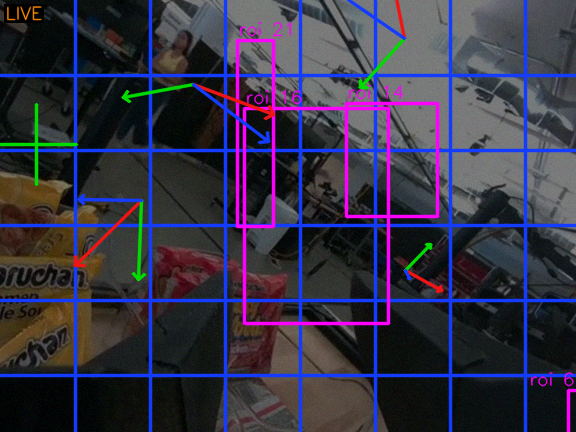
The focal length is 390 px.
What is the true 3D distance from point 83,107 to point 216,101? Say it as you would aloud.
Two hundred nineteen centimetres
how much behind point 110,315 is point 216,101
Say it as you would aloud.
Four hundred eighty-three centimetres
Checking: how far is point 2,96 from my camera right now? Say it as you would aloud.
Two hundred three centimetres
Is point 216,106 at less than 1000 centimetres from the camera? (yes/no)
Yes
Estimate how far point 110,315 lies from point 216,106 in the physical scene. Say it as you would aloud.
Five hundred fourteen centimetres
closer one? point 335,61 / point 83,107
Point 83,107
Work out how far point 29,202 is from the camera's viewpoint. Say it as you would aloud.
Twenty-seven centimetres
